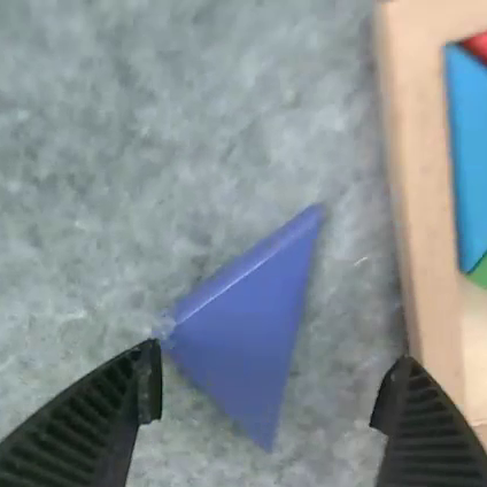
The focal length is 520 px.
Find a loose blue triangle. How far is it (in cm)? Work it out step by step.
Position in the image: (248, 327)
Edge pixels: (178, 301), (298, 328)
Apparent span = √((298 − 178)² + (328 − 301)²) = 123 px
Actual span ≈ 2.9 cm
Distance from the camera = focal length × actual span / apparent span = 520 × 2.9 / 123 = 12.3 cm
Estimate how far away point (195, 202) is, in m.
0.121
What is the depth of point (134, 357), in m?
0.116
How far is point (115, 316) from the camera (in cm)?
13.2
